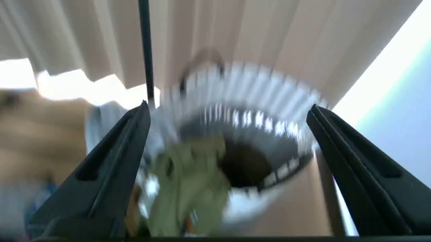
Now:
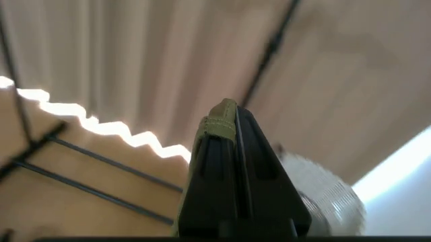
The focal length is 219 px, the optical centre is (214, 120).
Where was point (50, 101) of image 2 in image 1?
out of view
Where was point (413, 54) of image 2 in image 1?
out of view
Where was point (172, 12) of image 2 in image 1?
out of view
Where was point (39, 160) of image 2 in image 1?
out of view
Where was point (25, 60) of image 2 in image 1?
out of view
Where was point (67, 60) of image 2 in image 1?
out of view
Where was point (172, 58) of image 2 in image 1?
out of view
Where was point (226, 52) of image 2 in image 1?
out of view
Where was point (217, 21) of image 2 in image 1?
out of view
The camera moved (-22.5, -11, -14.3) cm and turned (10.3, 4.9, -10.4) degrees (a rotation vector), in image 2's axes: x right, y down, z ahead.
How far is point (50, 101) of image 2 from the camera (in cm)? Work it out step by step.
In image 1: out of view, so can't triangulate
Depth ≈ 103.3 cm
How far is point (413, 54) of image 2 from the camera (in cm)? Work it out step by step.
In image 1: out of view, so can't triangulate
Depth ≈ 80.0 cm
